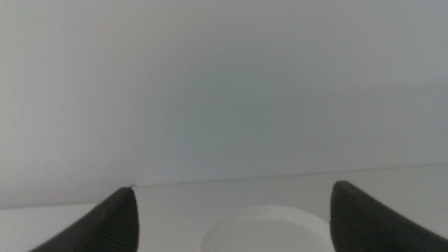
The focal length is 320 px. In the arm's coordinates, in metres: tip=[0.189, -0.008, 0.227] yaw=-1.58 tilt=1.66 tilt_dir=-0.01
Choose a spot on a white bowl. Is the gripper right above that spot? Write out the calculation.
White bowl: at (269, 231)
Where the gripper would land: below the picture
Error right in the picture ≈ 0.049 m
Error up in the picture ≈ 0.301 m
Picture right, in the arm's axes = (cos(yaw), sin(yaw)) = (cos(-1.58), sin(-1.58)) = (-0.009, -1.000)
Picture up, in the arm's axes = (-sin(yaw), cos(yaw)) = (1.000, -0.009)
Move = error right · picture right + error up · picture up = 0.049 · (-0.009, -1.000) + 0.301 · (1.000, -0.009) = (0.301, -0.052) m
New position = tip + move = (0.189, -0.008) + (0.301, -0.052) = (0.490, -0.060) m
Length of the move = √(0.301² + (-0.052)²) = 0.305 m
Lined up (within 0.02 m)? 0.305 ≥ 0.02, so no
